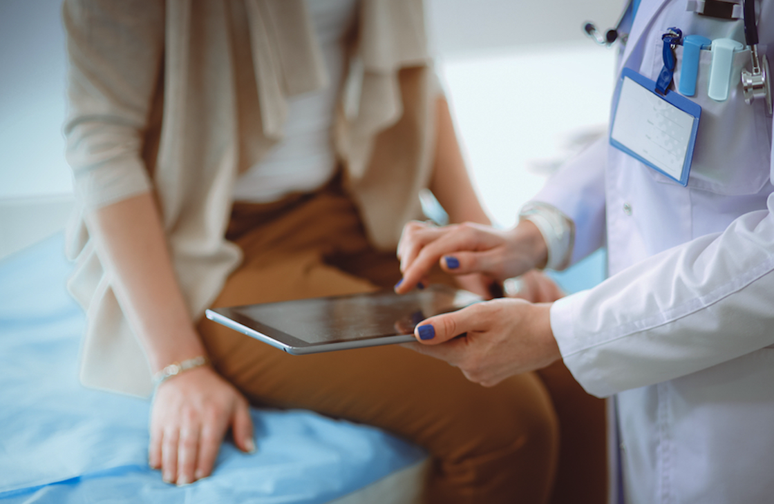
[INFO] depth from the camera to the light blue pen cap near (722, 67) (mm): 564
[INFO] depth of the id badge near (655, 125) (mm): 627
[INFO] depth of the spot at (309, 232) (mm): 926
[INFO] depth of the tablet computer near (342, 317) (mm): 663
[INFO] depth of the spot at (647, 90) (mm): 630
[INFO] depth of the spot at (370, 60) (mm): 938
